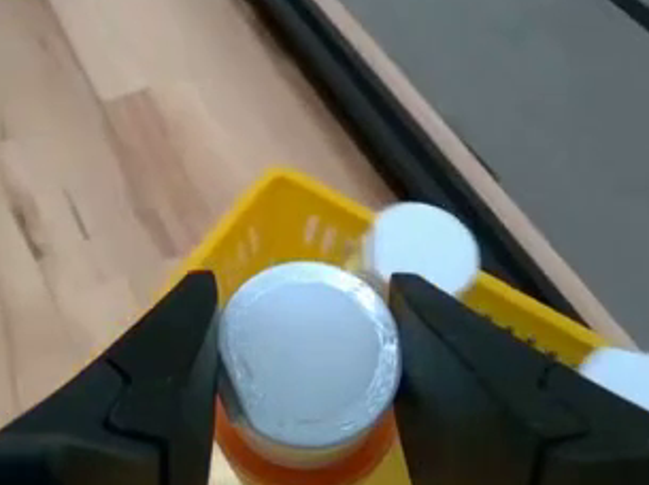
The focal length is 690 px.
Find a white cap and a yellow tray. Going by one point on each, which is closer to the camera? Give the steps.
White cap: at (420, 243), depth ~ 16.1 cm
Yellow tray: at (292, 222), depth ~ 23.9 cm
Comparison: 16.1 < 23.9
Closer: white cap
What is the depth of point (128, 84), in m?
0.334
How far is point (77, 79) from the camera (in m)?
0.335
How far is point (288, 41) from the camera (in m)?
0.352
